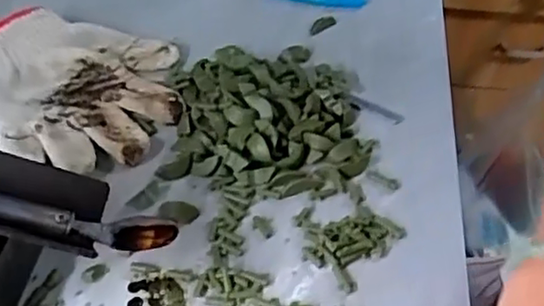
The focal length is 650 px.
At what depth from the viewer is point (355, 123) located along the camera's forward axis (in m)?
0.501

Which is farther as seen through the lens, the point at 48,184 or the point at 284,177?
the point at 284,177

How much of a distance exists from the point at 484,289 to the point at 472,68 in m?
0.530

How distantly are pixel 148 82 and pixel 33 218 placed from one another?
212 mm

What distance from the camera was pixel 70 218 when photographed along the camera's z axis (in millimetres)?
352

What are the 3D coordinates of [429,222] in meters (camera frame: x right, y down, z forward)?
(0.106, 0.047, 0.436)

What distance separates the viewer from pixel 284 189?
0.453 meters

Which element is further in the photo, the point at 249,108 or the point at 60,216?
the point at 249,108

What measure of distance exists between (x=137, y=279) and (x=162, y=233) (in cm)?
6.4

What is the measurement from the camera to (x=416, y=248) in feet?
1.387

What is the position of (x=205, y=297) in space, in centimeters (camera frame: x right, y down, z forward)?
(-4.1, 8.8, 39.5)

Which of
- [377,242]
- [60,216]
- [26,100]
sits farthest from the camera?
[26,100]

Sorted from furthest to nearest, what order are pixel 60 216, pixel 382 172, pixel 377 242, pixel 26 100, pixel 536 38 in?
pixel 536 38, pixel 26 100, pixel 382 172, pixel 377 242, pixel 60 216

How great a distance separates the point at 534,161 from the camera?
1020 millimetres

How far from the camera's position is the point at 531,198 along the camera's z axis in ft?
3.495

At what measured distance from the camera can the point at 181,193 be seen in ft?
1.504

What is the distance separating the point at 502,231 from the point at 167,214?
0.796 meters

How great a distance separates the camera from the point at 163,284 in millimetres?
402

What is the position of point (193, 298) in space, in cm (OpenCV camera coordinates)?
(-4.8, 8.9, 39.6)

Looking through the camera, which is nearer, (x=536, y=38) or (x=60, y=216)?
(x=60, y=216)

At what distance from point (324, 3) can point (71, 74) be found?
0.789ft

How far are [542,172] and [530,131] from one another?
0.087m

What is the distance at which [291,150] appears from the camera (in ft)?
1.558
